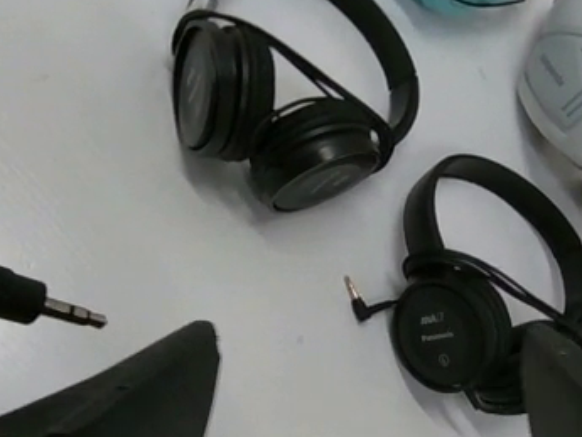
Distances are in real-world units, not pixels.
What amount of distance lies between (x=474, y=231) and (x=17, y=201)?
27.5 cm

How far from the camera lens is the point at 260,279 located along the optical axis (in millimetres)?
366

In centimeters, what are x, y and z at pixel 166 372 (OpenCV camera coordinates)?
(-2.2, 2.7, 11.9)

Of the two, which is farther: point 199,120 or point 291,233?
point 291,233

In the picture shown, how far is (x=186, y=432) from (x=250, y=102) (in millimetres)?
214

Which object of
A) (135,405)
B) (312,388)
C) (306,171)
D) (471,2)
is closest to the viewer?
(135,405)

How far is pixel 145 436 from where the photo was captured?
11.1cm

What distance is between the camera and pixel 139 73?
1.210 ft

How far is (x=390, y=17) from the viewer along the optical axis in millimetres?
461

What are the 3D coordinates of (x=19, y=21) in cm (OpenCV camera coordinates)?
(-13.1, -9.6, 35.0)

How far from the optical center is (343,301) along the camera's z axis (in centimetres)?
38.4

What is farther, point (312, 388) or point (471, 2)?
point (471, 2)

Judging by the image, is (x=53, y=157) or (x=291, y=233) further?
(x=291, y=233)

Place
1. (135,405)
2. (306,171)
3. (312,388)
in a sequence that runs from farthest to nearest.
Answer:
(312,388) → (306,171) → (135,405)

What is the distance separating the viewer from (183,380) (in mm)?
129

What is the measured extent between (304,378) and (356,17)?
236 mm

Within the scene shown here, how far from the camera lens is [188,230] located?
356 mm

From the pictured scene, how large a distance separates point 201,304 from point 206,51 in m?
0.125

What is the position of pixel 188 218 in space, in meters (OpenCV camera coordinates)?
(-0.052, 0.000, 0.358)

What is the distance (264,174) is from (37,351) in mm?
132

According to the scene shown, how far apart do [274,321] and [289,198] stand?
67mm

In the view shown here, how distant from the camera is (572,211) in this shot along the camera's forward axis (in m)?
0.493

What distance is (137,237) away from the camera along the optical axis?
0.344 metres
